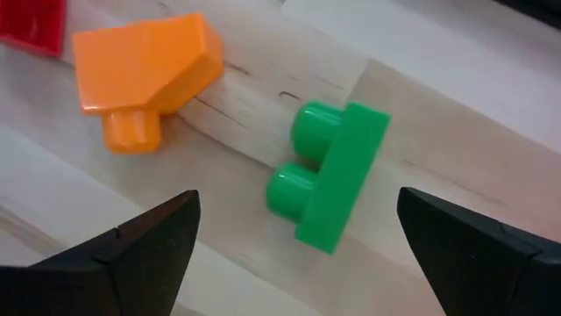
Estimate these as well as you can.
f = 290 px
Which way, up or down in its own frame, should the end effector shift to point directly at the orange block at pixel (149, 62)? Up
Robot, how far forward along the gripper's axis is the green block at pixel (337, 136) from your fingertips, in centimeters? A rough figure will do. ~2 cm
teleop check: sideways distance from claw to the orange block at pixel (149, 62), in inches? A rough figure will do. Left: 3 in
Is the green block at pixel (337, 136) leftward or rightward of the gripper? Right
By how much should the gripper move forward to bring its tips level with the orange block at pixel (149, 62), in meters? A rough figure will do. ~0.04 m
